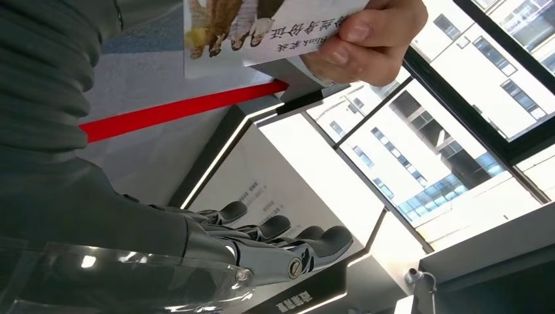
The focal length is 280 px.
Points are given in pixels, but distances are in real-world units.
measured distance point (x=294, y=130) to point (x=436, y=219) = 2.11 m.
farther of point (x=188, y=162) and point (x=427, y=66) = Point (x=188, y=162).
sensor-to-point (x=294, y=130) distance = 3.64 m.
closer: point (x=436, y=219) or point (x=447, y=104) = Point (x=447, y=104).
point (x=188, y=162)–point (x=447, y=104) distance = 3.14 m.
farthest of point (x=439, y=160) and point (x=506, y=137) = Point (x=439, y=160).
